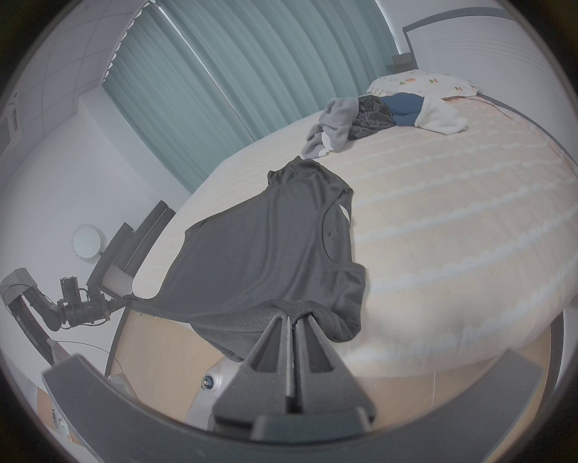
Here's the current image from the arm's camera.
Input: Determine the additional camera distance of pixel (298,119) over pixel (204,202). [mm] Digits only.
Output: 604
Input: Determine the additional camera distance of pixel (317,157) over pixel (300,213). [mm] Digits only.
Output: 141
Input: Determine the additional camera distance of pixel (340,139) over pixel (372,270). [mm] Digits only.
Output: 200
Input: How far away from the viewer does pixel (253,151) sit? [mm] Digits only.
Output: 1035
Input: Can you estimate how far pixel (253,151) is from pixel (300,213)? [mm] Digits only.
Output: 938
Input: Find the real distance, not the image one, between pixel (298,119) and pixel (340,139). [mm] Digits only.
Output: 1329
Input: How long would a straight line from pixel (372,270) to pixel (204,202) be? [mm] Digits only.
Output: 842
